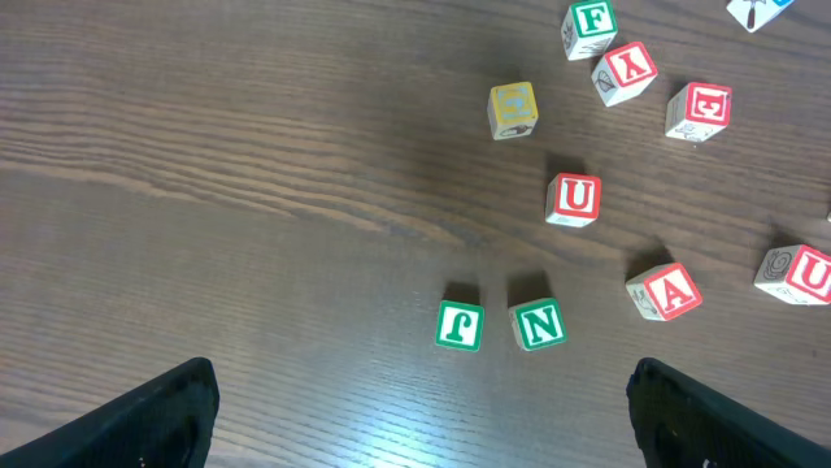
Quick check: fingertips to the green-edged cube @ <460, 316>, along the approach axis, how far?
6.4 inches
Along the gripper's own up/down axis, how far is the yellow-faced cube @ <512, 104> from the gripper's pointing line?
Up by 0.8 inches
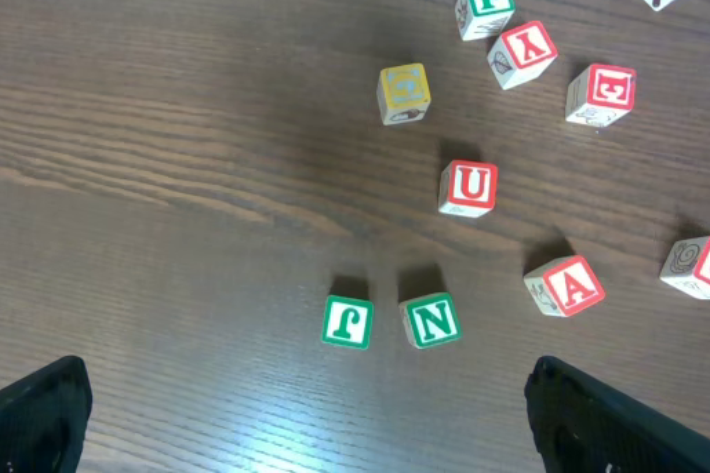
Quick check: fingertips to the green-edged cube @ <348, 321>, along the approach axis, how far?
6.3 inches
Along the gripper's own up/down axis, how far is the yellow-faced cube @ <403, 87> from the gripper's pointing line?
Up by 0.8 inches
